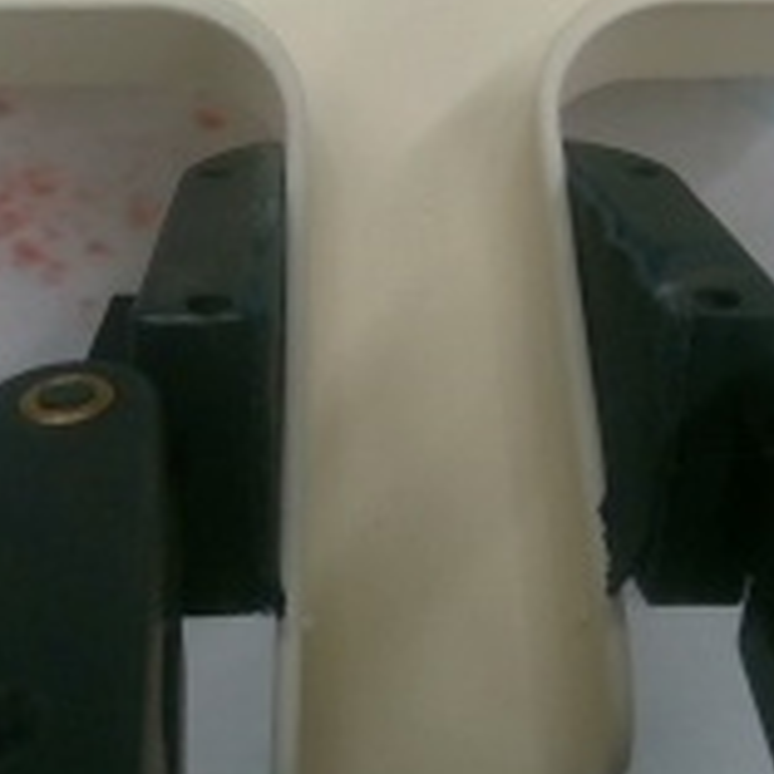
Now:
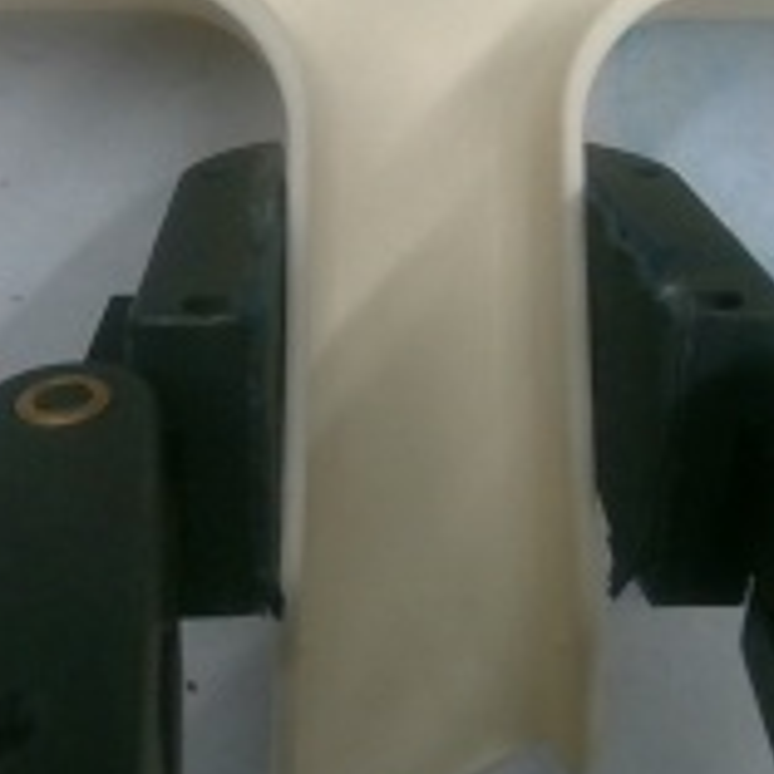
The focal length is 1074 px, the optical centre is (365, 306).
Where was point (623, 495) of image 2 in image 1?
on the gripper
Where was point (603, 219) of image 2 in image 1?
on the gripper
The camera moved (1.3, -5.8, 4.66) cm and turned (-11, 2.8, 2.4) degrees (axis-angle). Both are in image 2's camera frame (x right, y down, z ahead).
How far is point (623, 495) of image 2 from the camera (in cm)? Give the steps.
In image 1: it moves with the camera, so can't triangulate
Depth ≈ 8.4 cm
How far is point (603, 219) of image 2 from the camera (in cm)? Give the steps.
In image 1: it moves with the camera, so can't triangulate
Depth ≈ 8.8 cm
